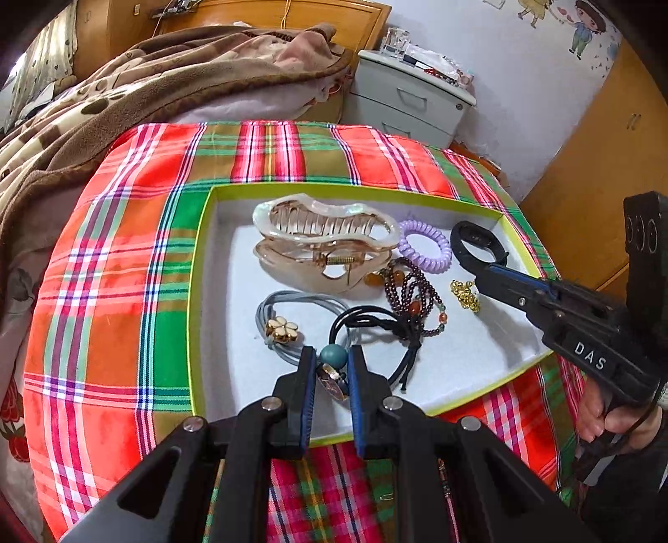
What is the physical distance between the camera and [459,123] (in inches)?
25.15

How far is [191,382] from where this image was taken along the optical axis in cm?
8.5

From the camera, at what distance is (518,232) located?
271 mm

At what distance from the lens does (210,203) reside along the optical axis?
0.14 metres

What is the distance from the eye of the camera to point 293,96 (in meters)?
0.47

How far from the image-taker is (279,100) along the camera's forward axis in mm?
435

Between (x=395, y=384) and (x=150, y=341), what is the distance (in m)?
0.14

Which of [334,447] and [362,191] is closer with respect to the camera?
[334,447]

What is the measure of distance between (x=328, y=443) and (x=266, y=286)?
0.315 ft

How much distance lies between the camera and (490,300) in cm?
19.1

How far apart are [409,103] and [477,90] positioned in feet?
1.86

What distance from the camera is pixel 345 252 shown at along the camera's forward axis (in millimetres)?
141

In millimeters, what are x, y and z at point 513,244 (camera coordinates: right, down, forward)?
(190, -44, 214)

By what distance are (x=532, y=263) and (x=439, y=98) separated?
71.3 cm

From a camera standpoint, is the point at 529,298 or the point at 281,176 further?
the point at 281,176

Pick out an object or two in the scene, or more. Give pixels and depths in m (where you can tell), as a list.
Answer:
- black elastic hair tie [334,356]
- pearly translucent toothed hair clip [317,267]: 0.142 m
- worktop [125,251]: 0.139 m
- cream flower [282,328]: 0.127 m
- grey bedside cabinet [409,100]: 0.636 m
- bed [167,75]

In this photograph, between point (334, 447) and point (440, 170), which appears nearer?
point (334, 447)

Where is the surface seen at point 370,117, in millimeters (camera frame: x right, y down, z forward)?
(135, -577, 729)
